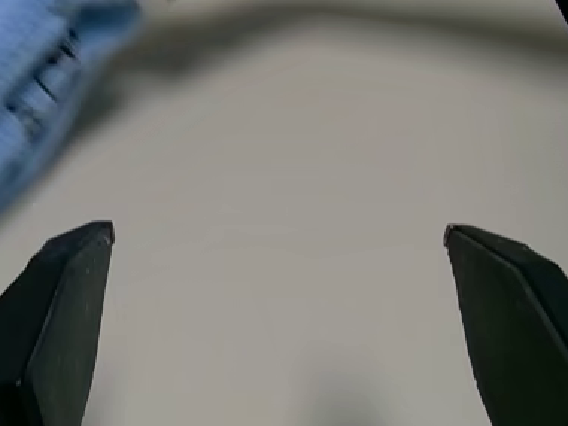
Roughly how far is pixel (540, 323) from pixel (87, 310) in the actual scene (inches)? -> Around 2.9 inches.
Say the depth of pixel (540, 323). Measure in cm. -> 8.9 centimetres or so.
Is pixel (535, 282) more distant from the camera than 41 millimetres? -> yes
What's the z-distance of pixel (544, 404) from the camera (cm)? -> Estimated at 8.7 centimetres.
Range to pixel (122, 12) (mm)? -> 239 millimetres from the camera.
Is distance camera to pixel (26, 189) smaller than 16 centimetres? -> no
